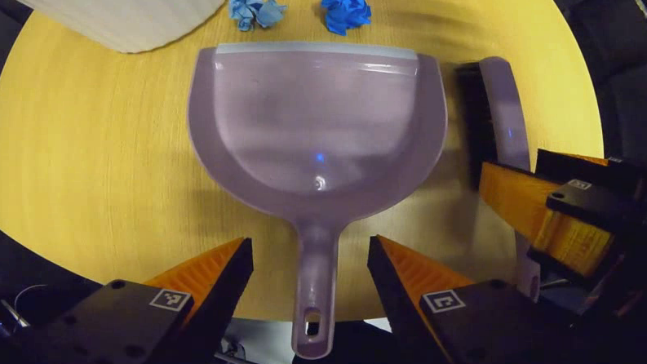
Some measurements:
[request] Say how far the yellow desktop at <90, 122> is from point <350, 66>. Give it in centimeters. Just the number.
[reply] 27.8
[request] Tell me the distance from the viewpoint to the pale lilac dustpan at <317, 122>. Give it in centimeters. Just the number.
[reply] 20.3
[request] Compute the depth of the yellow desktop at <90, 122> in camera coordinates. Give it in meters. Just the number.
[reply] 0.189
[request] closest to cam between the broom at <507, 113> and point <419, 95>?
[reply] broom at <507, 113>
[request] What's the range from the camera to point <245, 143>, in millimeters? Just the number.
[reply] 199
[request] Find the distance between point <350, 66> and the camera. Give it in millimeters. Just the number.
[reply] 199
